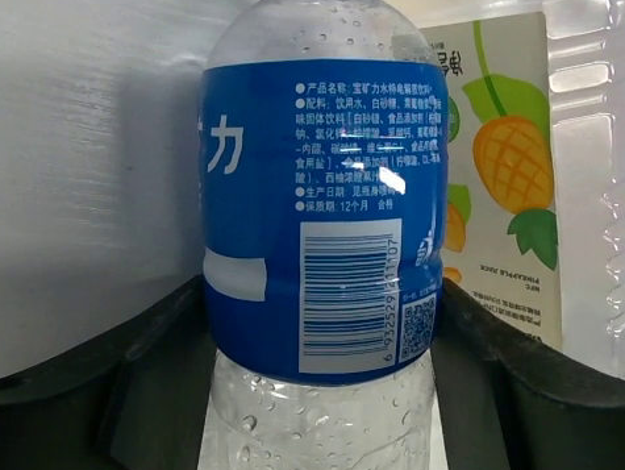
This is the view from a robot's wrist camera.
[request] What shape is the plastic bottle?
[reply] It is roughly cylindrical, with rounded shoulders that narrow toward the top of the photo.
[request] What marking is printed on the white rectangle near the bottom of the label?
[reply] It has a barcode made of thin parallel lines, with a row of digits beside it.
[request] Relative to the camera, is the point at pixel x=511, y=166 farther off than the blue-labelled bottle at pixel x=316, y=225? True or false?
[reply] True
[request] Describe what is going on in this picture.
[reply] A clear plastic bottle with a blue label is between two dark gripper fingers. Behind it is a pale surface, along with a carton showing pictures of pineapples and some clear ridged plastic at the right.
